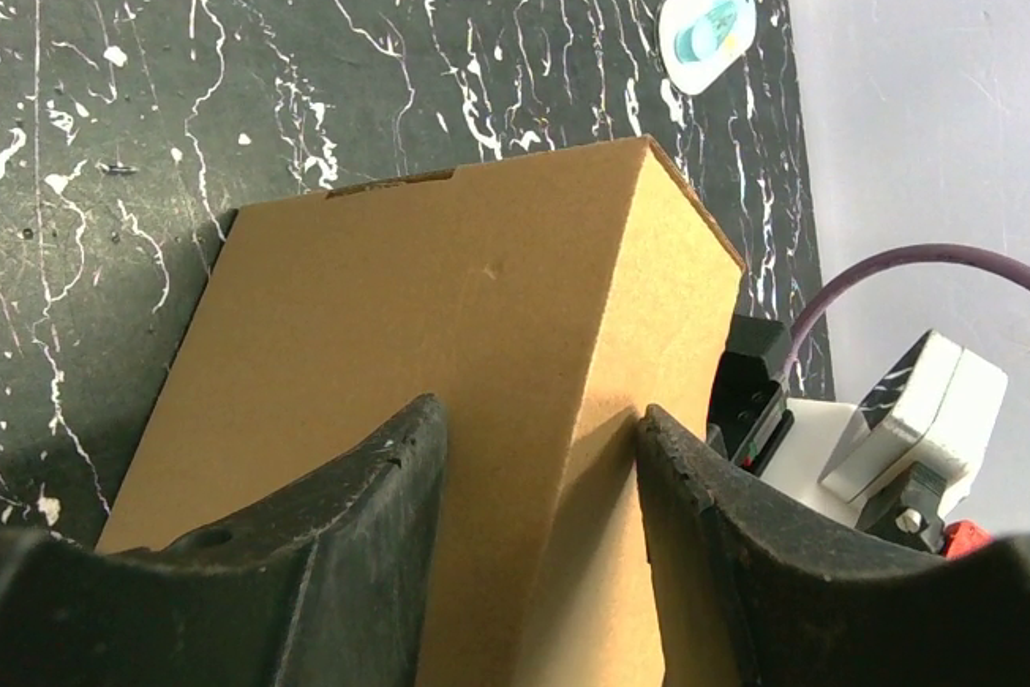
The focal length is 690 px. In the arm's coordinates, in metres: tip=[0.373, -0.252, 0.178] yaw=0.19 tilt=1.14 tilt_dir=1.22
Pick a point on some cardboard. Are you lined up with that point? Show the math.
Cardboard: pixel (512, 286)
Where the gripper would land, going straight down: (537, 414)
Offset right in the image ≈ -0.005 m
Offset up in the image ≈ 0.028 m
Image right, in the arm's axes = (cos(yaw), sin(yaw)) = (cos(0.19), sin(0.19)) = (0.982, 0.189)
Image up, in the arm's axes = (-sin(yaw), cos(yaw)) = (-0.189, 0.982)
Move = offset right × image right + offset up × image up = -0.005 × (0.982, 0.189) + 0.028 × (-0.189, 0.982) = (-0.010, 0.027) m
New position = tip + move = (0.373, -0.252) + (-0.010, 0.027) = (0.363, -0.225) m
Length of the move = √((-0.010)² + 0.027²) = 0.029 m
Lined up (within 0.02 m)? 0.029 ≥ 0.02, so no
